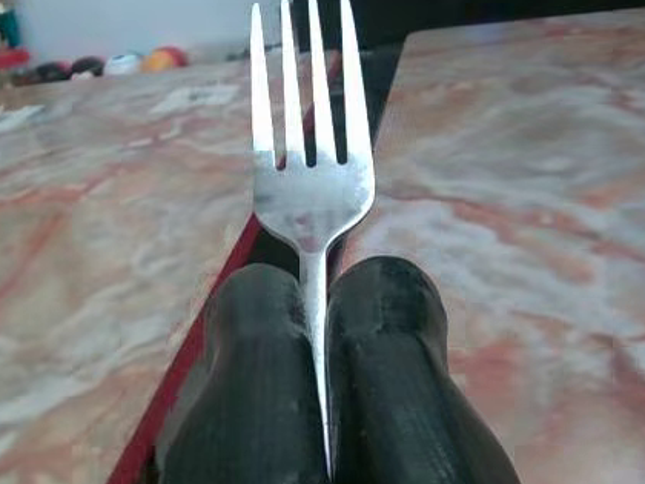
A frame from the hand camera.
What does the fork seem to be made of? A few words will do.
Shiny silvery metal

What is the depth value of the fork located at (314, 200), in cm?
approximately 12 cm

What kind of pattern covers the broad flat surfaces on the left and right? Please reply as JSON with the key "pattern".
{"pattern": "marble-like swirls and veins"}

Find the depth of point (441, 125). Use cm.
approximately 56 cm

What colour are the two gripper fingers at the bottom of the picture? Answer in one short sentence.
The gripper fingers are black.

